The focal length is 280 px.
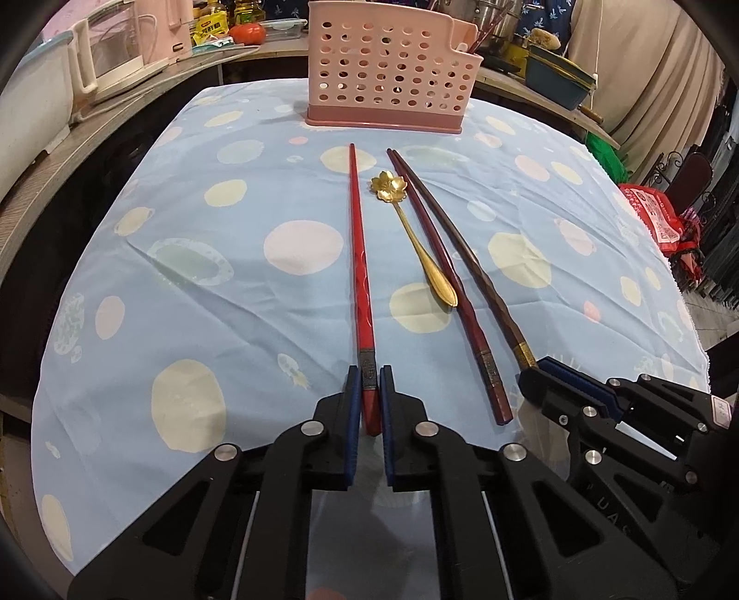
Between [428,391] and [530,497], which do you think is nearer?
[530,497]

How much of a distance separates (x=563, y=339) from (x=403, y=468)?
147 millimetres

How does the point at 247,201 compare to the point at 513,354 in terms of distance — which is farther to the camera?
the point at 247,201

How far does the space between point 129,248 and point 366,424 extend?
0.204m

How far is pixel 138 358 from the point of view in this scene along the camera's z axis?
4.57 inches

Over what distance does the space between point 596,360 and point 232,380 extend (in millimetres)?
224

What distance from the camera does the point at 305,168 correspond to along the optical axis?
8.32 inches

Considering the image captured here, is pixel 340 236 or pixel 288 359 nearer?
pixel 288 359

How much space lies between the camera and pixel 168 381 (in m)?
0.114

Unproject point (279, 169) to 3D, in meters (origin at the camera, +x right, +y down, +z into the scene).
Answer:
(-0.074, -0.108, 0.209)

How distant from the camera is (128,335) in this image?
12.1cm

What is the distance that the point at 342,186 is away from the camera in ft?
0.665

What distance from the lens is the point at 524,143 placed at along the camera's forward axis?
311mm

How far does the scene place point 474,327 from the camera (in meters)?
0.148

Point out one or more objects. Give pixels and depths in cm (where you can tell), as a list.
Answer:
- pink perforated utensil basket (388, 78): 22.3 cm
- red chopstick (359, 258): 16.5 cm
- red bag (655, 221)
- blue dotted tablecloth (184, 286): 14.2 cm
- teal bin (554, 74)

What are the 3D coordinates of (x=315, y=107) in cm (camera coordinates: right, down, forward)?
(-5.8, -20.4, 24.9)

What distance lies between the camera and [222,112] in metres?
0.279

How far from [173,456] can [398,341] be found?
12.9 centimetres
